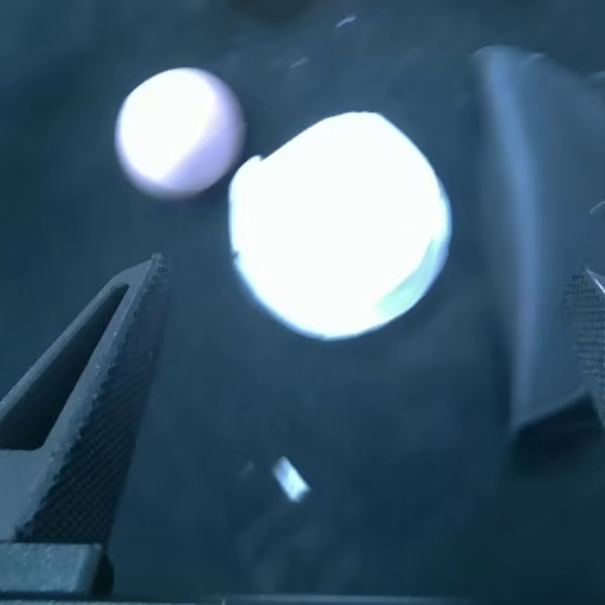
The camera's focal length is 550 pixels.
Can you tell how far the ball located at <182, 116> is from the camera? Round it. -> 30cm.
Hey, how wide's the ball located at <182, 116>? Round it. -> 7cm.
